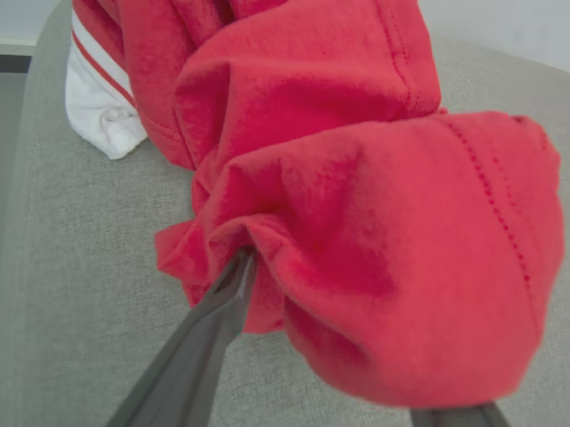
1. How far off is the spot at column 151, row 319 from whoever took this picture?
I'd estimate 6.0in.
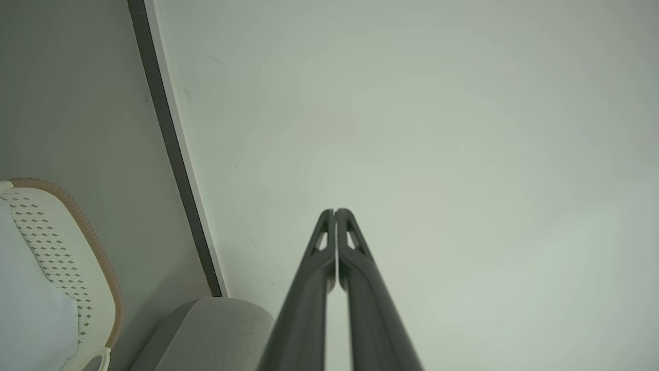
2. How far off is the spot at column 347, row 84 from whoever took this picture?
I'd estimate 25.0in.
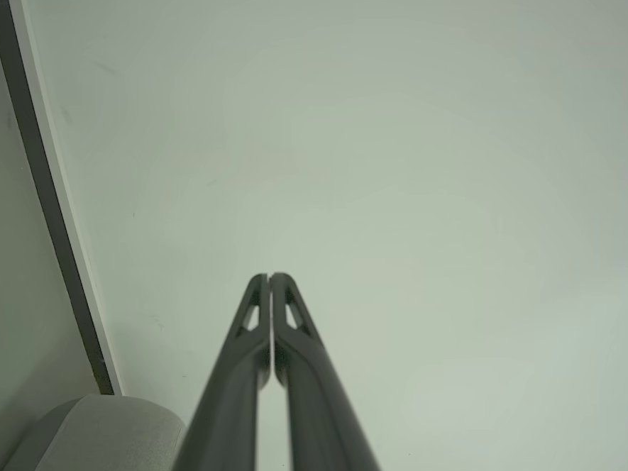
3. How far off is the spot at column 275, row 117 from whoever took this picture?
I'd estimate 25.9in.
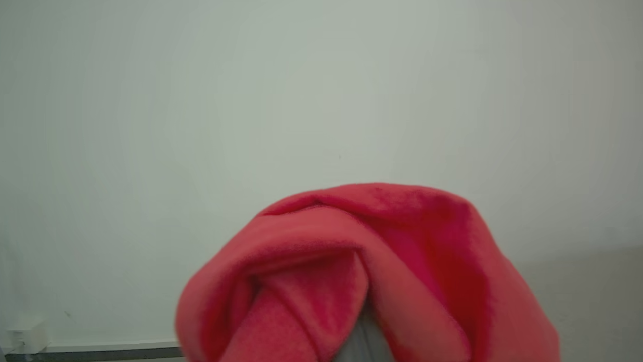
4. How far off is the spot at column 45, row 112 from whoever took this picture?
I'd estimate 26.3in.
